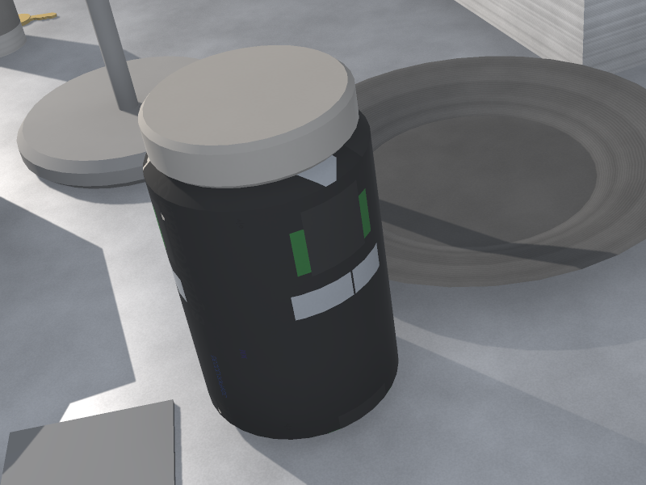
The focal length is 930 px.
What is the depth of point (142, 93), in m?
0.556
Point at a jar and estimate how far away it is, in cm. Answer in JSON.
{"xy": [274, 236], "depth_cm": 28.4}
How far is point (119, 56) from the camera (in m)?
0.515
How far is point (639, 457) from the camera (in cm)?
31.7
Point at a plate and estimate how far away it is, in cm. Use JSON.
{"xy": [505, 168], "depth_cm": 46.3}
